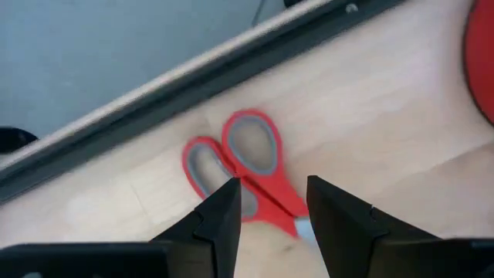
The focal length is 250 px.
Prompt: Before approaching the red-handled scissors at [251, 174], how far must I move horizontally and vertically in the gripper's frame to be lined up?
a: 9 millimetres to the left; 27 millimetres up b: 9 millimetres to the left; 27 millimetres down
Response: b: 9 millimetres to the left; 27 millimetres down

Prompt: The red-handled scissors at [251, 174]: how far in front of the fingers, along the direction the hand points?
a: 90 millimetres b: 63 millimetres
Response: b: 63 millimetres

